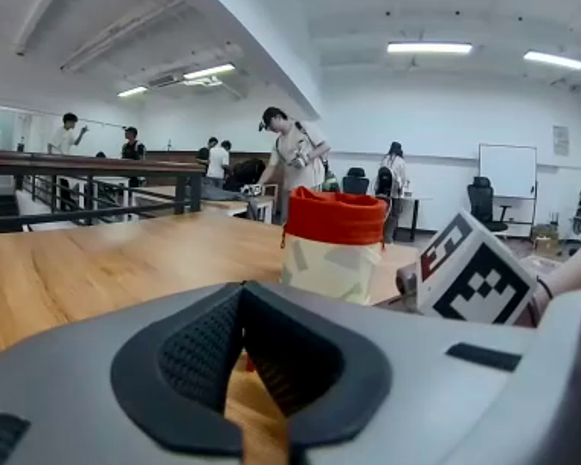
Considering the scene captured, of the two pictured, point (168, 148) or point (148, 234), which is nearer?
point (148, 234)

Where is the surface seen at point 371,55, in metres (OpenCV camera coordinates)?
(1.694, -3.166, 3.487)

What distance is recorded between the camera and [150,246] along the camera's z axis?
0.583 m

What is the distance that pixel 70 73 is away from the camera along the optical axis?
2.947 m

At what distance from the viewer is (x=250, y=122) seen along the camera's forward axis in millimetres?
4610

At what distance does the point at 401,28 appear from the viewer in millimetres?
2700

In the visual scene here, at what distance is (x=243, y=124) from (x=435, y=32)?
4.170 metres

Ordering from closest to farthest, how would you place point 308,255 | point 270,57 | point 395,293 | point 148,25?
1. point 308,255
2. point 395,293
3. point 270,57
4. point 148,25

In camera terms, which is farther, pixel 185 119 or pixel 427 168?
pixel 185 119

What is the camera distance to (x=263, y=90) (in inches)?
171.72

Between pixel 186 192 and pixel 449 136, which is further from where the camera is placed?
pixel 449 136

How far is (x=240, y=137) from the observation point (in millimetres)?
4740

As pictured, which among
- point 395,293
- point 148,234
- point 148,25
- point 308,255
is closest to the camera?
point 308,255

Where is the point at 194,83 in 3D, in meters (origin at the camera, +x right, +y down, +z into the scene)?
(-1.948, -3.099, 3.824)

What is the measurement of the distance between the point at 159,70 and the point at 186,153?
2123 mm

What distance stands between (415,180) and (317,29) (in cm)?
328.2

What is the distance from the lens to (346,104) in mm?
4164

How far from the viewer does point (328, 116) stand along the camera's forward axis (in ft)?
14.127

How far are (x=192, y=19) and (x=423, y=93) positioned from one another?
4.406m

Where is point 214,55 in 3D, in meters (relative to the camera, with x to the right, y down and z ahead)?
(-1.334, -3.295, 3.297)

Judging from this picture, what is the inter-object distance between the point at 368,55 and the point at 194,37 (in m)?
3.279

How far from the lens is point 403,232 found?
4526mm

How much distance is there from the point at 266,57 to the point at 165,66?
143.25 inches
